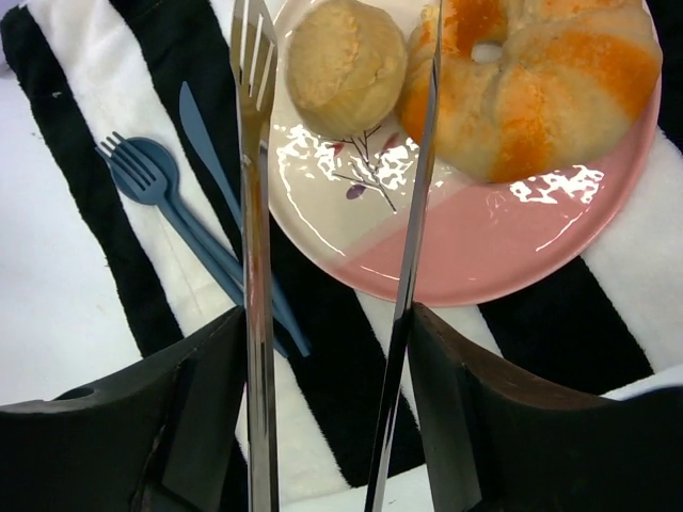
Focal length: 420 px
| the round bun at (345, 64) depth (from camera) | 19.8cm |
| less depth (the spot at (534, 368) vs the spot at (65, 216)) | The spot at (534, 368) |
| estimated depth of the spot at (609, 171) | 20.3cm |
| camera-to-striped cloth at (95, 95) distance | 27.9cm |
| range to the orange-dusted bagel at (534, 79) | 16.9cm |
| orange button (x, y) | Can't see any orange button |
